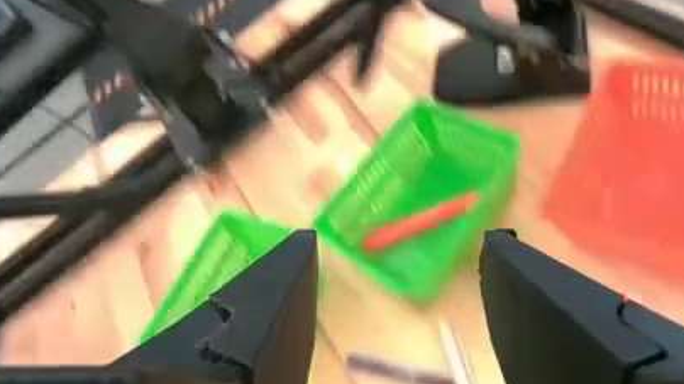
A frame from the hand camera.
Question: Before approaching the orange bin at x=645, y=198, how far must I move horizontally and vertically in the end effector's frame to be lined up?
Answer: right 20.8 cm, down 11.6 cm

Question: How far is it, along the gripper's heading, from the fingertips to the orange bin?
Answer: 27.7 cm

